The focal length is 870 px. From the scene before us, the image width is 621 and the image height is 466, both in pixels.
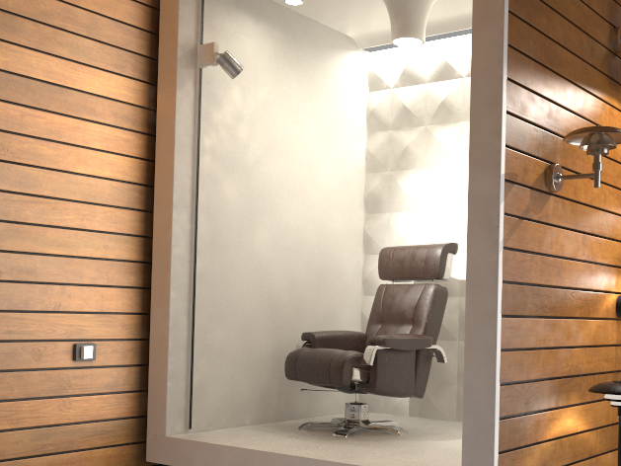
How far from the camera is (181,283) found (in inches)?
181

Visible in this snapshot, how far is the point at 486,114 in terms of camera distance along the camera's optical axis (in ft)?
11.3

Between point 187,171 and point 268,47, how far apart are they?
997mm

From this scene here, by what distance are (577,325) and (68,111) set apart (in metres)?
2.61

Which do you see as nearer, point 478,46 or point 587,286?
point 478,46

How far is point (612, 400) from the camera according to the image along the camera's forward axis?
11.9 feet

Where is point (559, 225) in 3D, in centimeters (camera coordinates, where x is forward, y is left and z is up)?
(381, -110, 3)

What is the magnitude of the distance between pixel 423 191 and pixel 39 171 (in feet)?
7.94

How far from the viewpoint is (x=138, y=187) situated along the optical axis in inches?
182

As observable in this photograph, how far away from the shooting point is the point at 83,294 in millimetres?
4340

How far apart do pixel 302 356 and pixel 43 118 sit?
1781 mm

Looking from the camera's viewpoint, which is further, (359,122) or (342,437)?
(359,122)

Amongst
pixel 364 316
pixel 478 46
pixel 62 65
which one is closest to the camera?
pixel 478 46

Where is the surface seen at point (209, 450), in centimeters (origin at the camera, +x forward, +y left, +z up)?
(426, 49, -106)

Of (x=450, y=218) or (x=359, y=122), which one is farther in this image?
(x=359, y=122)

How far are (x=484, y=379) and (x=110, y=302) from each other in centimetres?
203

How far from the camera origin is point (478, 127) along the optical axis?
11.4 feet

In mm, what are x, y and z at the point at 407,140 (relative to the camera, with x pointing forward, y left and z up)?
(5685, -628, 596)

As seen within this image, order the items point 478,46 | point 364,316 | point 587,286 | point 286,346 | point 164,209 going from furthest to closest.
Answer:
point 364,316, point 286,346, point 164,209, point 587,286, point 478,46

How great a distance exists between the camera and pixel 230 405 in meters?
4.83

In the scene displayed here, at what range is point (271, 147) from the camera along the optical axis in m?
5.17

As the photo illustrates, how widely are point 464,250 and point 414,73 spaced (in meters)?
1.22

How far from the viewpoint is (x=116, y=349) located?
176 inches
